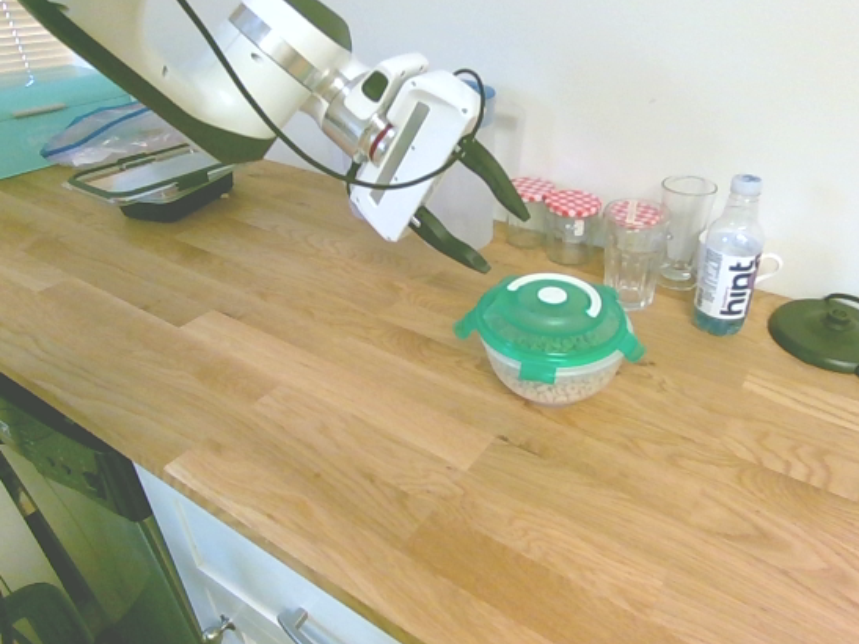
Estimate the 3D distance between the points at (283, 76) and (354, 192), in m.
0.170
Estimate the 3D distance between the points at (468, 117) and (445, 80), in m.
0.042
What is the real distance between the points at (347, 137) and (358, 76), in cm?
6.3
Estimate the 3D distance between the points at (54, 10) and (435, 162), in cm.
32.4
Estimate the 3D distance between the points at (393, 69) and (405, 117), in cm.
5.0
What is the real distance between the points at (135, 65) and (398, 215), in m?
0.292
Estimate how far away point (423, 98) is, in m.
0.592
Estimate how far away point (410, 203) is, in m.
0.661
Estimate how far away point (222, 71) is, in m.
0.531
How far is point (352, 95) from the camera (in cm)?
60.8
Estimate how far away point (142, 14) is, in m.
0.411
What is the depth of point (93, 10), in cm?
38.2
